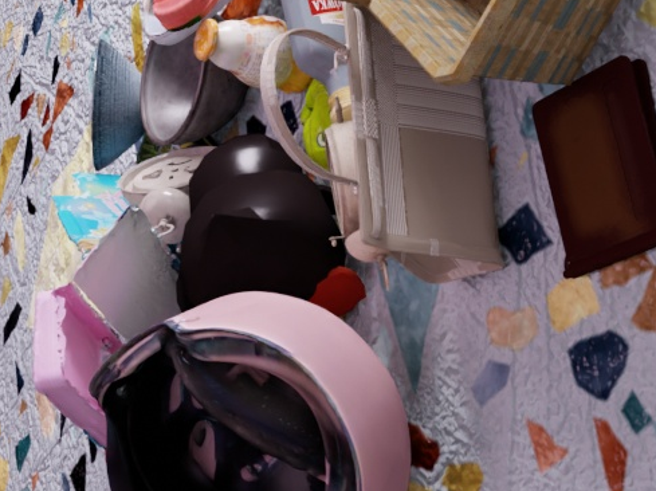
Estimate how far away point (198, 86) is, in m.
1.161
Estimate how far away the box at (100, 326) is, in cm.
98.4
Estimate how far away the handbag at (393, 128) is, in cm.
79.7
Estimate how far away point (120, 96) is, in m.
1.242
